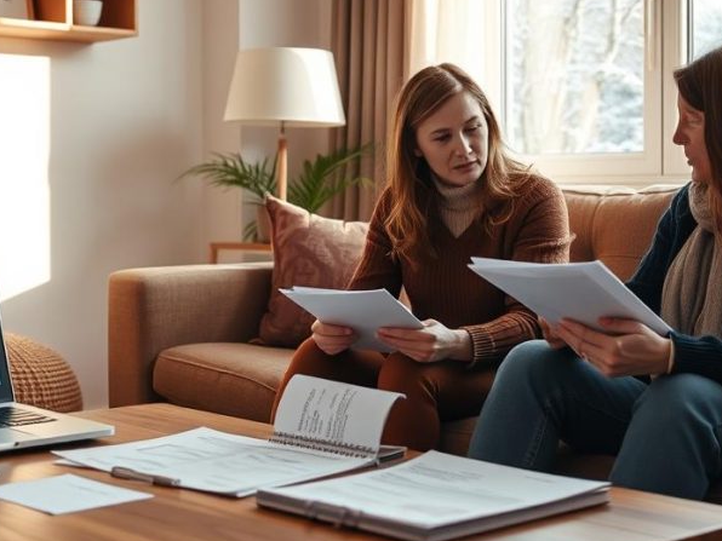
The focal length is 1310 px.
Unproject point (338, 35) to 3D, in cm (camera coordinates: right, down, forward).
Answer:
(-8, -80, 446)

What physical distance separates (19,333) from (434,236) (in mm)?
2078

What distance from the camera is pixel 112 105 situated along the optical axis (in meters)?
4.42

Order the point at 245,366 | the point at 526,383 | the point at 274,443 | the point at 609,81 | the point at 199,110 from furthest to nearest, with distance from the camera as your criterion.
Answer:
the point at 199,110 > the point at 609,81 > the point at 245,366 > the point at 526,383 > the point at 274,443

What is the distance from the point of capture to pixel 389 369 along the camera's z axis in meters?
2.32

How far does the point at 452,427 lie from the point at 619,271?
0.68 metres

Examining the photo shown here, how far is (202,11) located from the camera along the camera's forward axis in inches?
183

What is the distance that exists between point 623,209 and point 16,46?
2.20 m

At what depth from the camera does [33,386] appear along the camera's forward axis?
3328 millimetres

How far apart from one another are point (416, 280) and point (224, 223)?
81.2 inches

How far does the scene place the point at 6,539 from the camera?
3.90 feet

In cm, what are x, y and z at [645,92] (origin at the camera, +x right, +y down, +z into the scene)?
(82, -51, 378)

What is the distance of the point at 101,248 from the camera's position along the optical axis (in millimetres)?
4421

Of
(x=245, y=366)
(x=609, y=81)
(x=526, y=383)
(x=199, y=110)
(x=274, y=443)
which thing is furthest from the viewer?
(x=199, y=110)

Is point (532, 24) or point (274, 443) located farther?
point (532, 24)

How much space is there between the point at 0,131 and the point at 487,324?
231 centimetres

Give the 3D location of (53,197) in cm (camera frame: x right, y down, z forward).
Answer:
(-101, -24, 430)

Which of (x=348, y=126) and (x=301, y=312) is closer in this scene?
(x=301, y=312)

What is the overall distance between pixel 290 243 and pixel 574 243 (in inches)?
29.5

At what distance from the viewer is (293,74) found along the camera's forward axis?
3.96 m

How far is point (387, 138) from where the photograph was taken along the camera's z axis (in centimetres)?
432

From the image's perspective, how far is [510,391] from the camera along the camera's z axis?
203 centimetres

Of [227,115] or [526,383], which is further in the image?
[227,115]
